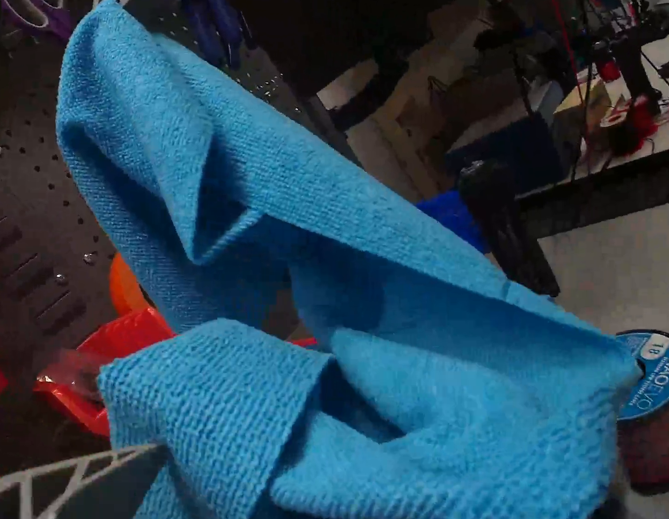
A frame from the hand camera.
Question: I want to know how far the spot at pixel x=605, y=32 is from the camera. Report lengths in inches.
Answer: around 60.1in

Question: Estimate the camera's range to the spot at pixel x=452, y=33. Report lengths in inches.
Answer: around 57.4in

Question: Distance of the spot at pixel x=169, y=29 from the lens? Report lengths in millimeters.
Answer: around 627mm

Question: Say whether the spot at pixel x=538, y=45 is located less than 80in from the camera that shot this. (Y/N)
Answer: Y

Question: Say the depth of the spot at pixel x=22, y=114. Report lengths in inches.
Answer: around 18.4in

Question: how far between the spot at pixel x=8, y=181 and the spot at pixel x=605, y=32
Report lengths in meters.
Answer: around 1.835m

